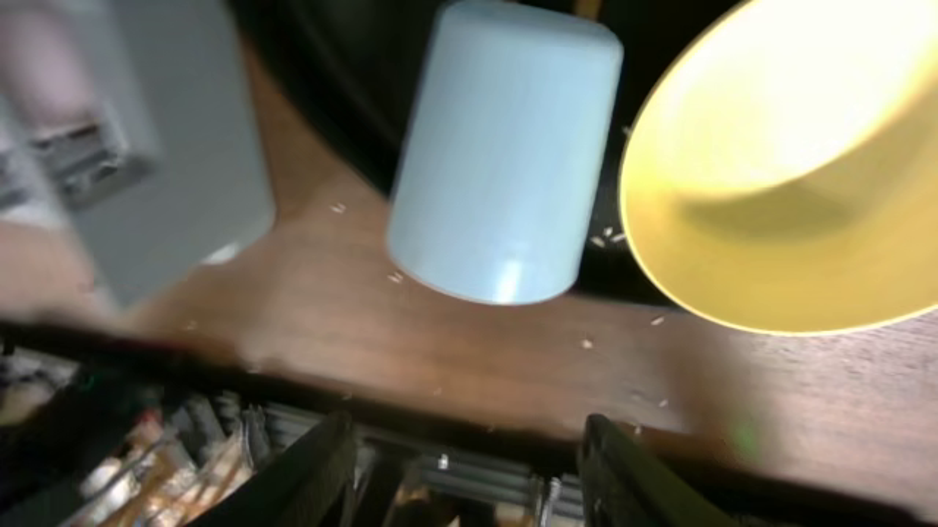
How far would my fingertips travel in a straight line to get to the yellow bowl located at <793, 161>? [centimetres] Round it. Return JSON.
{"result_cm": 18}
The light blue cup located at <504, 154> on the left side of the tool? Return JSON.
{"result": false}
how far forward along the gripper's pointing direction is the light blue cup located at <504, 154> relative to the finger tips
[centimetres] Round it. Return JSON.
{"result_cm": 7}
